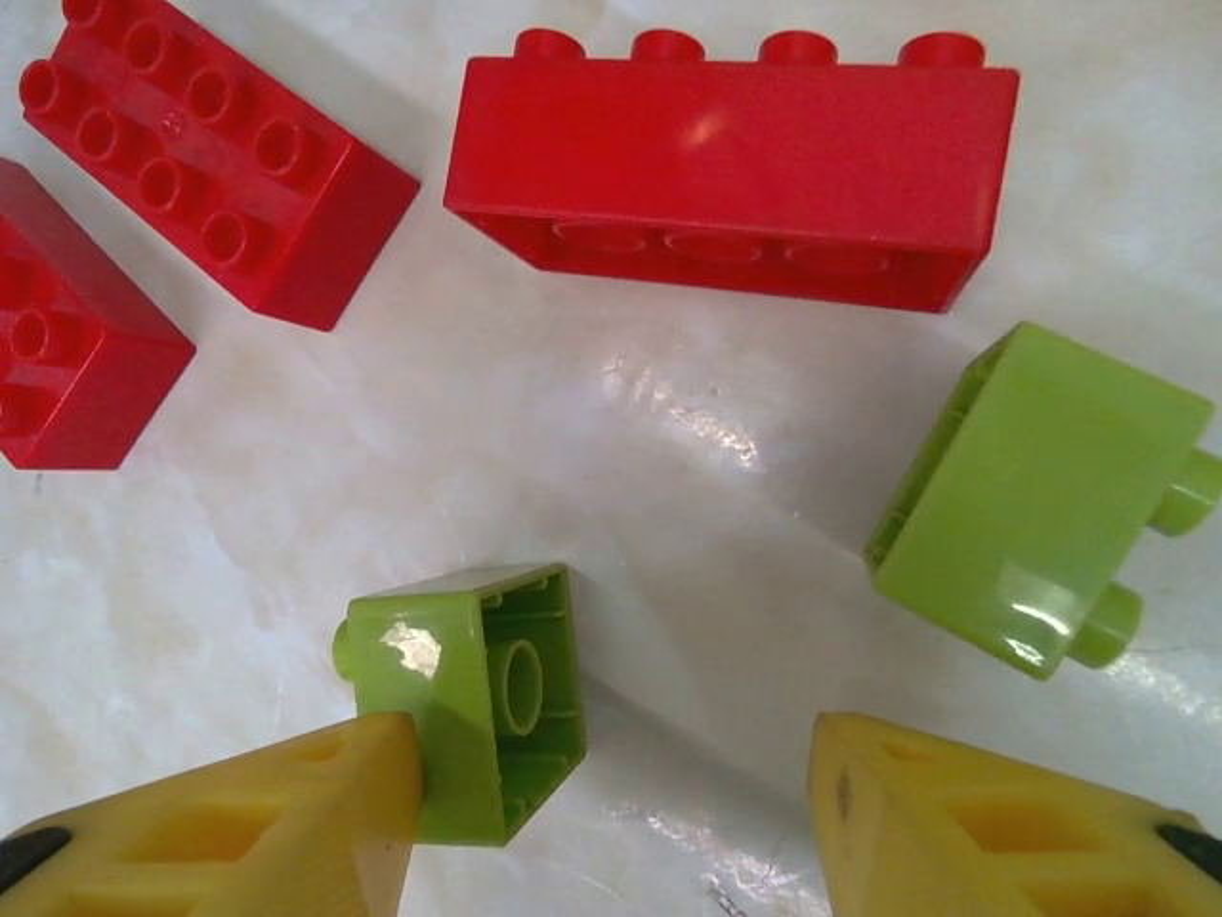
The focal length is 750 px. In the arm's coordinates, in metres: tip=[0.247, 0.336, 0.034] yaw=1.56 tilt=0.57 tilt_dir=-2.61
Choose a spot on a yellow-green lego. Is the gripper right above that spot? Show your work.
Yellow-green lego: pixel (1062, 449)
Going straight down, the gripper lands at: (664, 698)
Gap right in the picture ≈ 0.048 m
Gap up in the picture ≈ 0.037 m
Picture right, in the arm's axes = (cos(yaw), sin(yaw)) = (cos(1.56), sin(1.56)) = (0.011, 1.000)
Picture up, in the arm's axes = (-sin(yaw), cos(yaw)) = (-1.000, 0.011)
Move = gap right · picture right + gap up · picture up = 0.048 · (0.011, 1.000) + 0.037 · (-1.000, 0.011) = (-0.036, 0.048) m
Target = tip + move = (0.247, 0.336) + (-0.036, 0.048) = (0.211, 0.384) m
Distance to move = √((-0.036)² + 0.048²) = 0.060 m
Lined up (within 0.02 m)? 0.060 ≥ 0.02, so no
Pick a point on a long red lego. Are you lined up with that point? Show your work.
Long red lego: pixel (791, 172)
Going straight down, the gripper lands at: (664, 698)
Gap right in the picture ≈ 0.022 m
Gap up in the picture ≈ 0.067 m
Picture right, in the arm's axes = (cos(yaw), sin(yaw)) = (cos(1.56), sin(1.56)) = (0.011, 1.000)
Picture up, in the arm's axes = (-sin(yaw), cos(yaw)) = (-1.000, 0.011)
Move = gap right · picture right + gap up · picture up = 0.022 · (0.011, 1.000) + 0.067 · (-1.000, 0.011) = (-0.067, 0.023) m
Target = tip + move = (0.247, 0.336) + (-0.067, 0.023) = (0.180, 0.359) m
Distance to move = √((-0.067)² + 0.023²) = 0.071 m
Lined up (within 0.02 m)? 0.071 ≥ 0.02, so no
